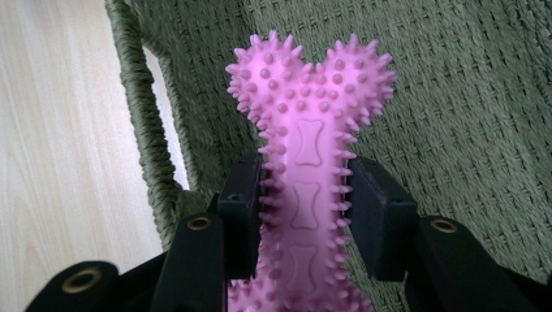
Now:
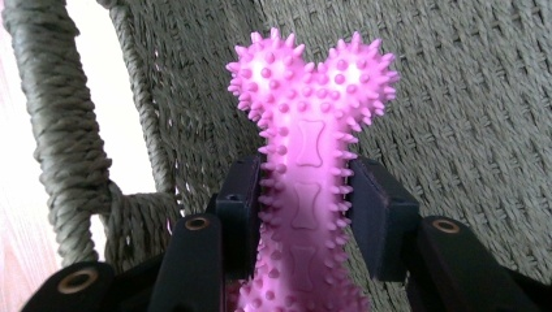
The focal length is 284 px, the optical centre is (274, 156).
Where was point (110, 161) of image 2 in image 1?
[174, 167]
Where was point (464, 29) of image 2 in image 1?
[411, 79]
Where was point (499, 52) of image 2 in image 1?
[435, 97]
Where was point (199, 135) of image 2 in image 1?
[211, 150]
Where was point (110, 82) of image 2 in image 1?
hidden
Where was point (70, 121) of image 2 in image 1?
[158, 141]
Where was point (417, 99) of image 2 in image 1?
[378, 128]
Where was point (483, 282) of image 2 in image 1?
on the gripper
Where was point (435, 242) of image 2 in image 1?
on the gripper
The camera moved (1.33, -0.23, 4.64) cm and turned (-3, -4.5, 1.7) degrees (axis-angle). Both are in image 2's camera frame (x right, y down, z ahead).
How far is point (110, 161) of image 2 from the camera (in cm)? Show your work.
Match in image 1: (174, 167)
Lens distortion: small
Corrected for the turn = (174, 167) rotated by (3, 4.5, -1.7) degrees = (199, 155)
Disparity in x = 199 - 110 = 89 px
Pixels from centre = 199 - 274 = -75 px
Depth = (focal length * move right - pixels from centre * move ahead) / disparity = (284 * 1.33 - (-75) * 4.64) / 89 = (377.72 - (-348)) / 89 = 725.72 / 89 = 8.2 cm
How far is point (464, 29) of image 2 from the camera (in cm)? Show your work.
Match in image 1: (411, 79)
Lens distortion: small
Corrected for the turn = (411, 79) rotated by (3, 4.5, -1.7) degrees = (439, 54)
Disparity in x = 439 - 464 = -25 px
Pixels from centre = 439 - 274 = 165 px
Depth = (focal length * move right - pixels from centre * move ahead) / disparity = (284 * 1.33 - 165 * 4.64) / (-25) = (377.72 - 765.6) / (-25) = -387.88 / (-25) = 15.5 cm
